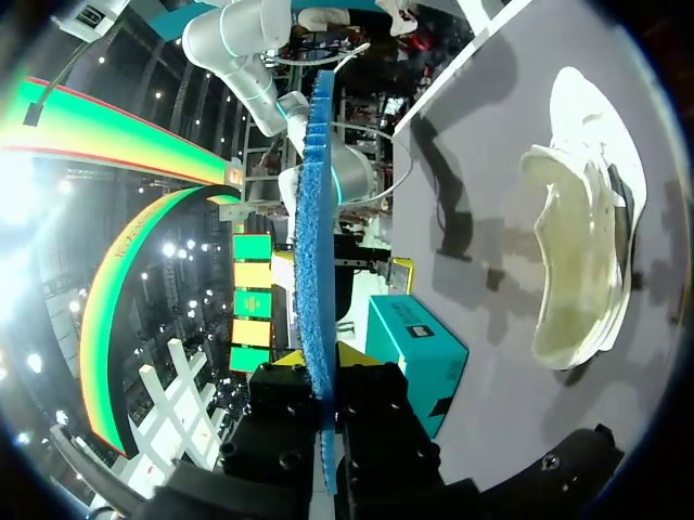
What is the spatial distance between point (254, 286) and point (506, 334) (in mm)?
6970

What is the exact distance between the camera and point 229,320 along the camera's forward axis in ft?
20.915

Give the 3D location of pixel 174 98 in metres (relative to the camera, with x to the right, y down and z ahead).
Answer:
(-3.698, -3.609, 3.120)

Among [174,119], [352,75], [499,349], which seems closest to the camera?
[499,349]

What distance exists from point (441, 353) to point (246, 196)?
2.336m

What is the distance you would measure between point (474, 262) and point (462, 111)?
1.088 feet

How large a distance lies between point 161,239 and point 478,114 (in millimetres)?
5516

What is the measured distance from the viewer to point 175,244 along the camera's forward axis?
172.49 inches

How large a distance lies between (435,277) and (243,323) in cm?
691.0

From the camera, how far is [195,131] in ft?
13.623

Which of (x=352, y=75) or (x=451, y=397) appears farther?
(x=352, y=75)

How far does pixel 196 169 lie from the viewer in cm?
418.8

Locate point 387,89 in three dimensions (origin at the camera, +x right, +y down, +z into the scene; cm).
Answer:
(55.5, -197.1, 208.3)

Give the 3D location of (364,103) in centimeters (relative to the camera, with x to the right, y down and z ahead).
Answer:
(29.3, -181.8, 221.9)

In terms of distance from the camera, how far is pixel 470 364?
0.366 meters

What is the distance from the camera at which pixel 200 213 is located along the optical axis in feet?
17.042

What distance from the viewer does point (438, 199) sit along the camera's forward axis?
0.537m

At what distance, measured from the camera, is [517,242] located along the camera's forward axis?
26.9 centimetres

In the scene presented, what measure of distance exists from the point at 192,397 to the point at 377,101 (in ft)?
21.731

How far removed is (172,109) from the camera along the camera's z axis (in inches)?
129.39

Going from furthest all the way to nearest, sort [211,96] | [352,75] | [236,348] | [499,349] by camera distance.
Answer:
[236,348] → [211,96] → [352,75] → [499,349]

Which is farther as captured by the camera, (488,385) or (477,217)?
(477,217)

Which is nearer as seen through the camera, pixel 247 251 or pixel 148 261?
pixel 148 261
